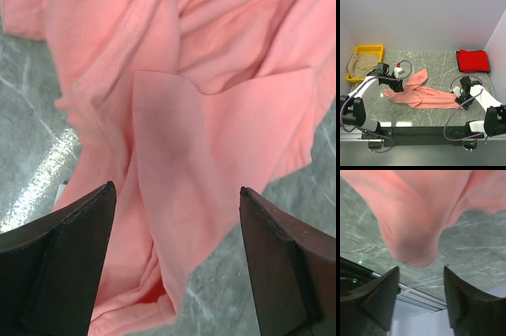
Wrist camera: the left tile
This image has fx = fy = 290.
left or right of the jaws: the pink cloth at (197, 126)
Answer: right
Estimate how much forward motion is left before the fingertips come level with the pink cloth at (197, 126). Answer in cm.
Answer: 8.8 centimeters
